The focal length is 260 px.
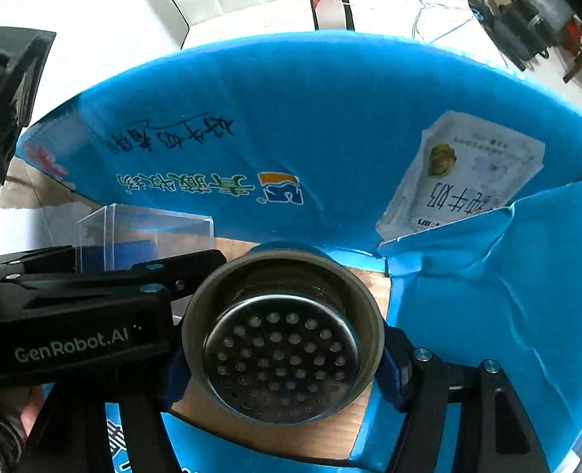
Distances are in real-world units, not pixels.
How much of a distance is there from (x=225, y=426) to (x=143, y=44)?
1.040 metres

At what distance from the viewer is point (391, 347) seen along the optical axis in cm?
8.3

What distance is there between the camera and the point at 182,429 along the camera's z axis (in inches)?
6.29

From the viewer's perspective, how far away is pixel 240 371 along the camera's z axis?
7.5 centimetres

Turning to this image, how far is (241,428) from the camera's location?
16.0 cm

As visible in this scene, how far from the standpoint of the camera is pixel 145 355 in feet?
0.232

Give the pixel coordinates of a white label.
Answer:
[463,173]

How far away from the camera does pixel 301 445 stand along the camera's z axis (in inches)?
5.90

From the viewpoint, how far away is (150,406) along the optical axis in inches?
2.03

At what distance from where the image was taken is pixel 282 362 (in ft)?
0.245

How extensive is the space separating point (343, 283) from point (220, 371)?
0.172ft

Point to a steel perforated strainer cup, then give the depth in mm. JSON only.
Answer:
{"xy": [279, 352], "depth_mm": 74}

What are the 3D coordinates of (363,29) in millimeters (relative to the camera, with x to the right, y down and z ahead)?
(183, -504, 459)

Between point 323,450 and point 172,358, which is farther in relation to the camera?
point 323,450

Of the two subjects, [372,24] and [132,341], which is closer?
[132,341]

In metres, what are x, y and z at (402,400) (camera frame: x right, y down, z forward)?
(0.036, 0.052, 0.063)

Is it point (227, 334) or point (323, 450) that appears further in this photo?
point (323, 450)

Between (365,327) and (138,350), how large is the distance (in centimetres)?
8.0

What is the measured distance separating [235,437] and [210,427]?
23 mm
